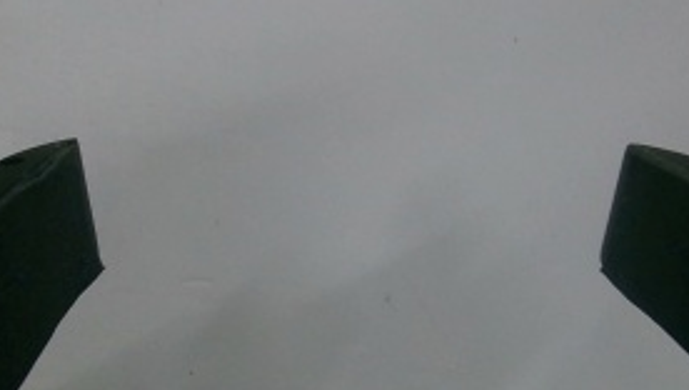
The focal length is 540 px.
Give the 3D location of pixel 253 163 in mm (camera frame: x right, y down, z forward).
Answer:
(-27, -9, 159)

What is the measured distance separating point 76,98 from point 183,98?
0.032 m

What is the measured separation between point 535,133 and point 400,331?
8.9 centimetres

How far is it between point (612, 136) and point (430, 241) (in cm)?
8.5

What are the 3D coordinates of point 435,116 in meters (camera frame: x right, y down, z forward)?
(0.030, -0.026, 0.183)

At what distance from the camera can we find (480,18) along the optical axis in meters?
0.216

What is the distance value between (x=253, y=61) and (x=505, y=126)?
0.088 m

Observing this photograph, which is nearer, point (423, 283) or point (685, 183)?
point (685, 183)

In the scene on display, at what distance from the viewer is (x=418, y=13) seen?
211 millimetres

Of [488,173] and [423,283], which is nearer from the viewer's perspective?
[423,283]

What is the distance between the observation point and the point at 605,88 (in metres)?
0.207

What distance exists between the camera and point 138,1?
0.186 meters

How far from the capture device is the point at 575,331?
0.150m

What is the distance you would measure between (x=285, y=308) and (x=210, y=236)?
2.8 centimetres

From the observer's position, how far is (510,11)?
0.729ft

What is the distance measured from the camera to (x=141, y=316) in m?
0.129

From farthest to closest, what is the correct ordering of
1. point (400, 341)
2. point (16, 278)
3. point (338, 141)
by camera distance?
point (338, 141) > point (400, 341) > point (16, 278)

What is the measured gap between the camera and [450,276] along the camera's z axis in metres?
0.151

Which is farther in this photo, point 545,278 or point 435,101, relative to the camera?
point 435,101

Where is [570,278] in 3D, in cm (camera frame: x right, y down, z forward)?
(6.4, 2.4, 15.8)

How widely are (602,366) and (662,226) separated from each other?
0.243 ft

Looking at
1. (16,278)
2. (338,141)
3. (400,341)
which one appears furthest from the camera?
(338,141)

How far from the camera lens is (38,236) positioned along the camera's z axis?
0.248 ft
